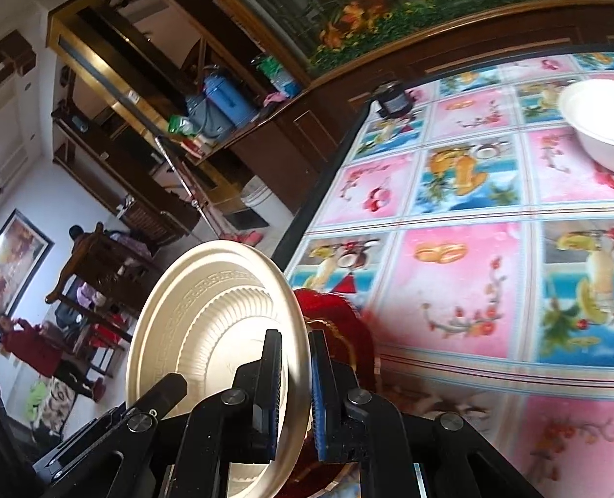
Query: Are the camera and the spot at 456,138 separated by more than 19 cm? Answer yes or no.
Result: Yes
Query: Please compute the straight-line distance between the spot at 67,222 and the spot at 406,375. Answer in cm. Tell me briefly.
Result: Between the spot at 67,222 and the spot at 406,375, the distance is 500.6 cm.
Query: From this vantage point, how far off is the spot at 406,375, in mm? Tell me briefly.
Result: The depth of the spot at 406,375 is 200 mm.
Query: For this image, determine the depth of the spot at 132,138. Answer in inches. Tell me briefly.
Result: The spot at 132,138 appears at a camera distance of 151.4 in.
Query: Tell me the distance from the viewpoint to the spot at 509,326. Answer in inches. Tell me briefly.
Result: Along the camera's viewing axis, the spot at 509,326 is 6.8 in out.
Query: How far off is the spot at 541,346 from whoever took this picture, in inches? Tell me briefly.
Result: The distance between the lens and the spot at 541,346 is 5.8 in.
